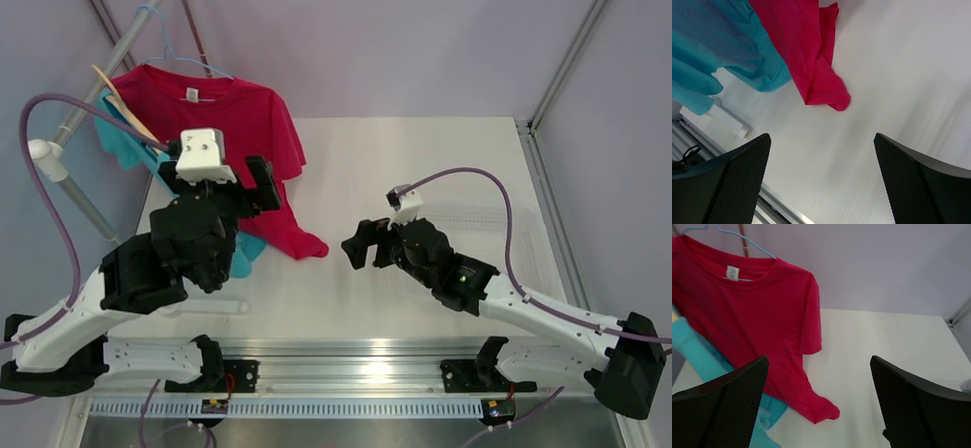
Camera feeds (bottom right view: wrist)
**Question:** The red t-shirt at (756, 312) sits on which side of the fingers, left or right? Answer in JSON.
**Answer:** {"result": "left"}

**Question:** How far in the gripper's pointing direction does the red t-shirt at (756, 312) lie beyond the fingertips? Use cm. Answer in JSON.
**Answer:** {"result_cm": 28.1}

